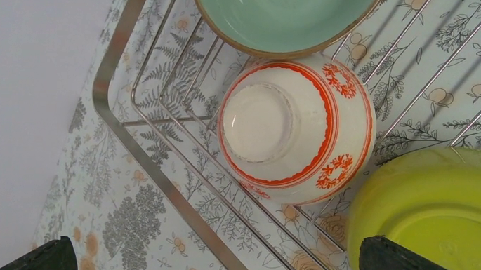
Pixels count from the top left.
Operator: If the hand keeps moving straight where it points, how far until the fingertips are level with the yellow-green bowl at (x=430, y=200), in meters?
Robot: 0.047 m
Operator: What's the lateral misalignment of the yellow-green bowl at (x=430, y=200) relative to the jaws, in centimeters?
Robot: right: 10.1 cm
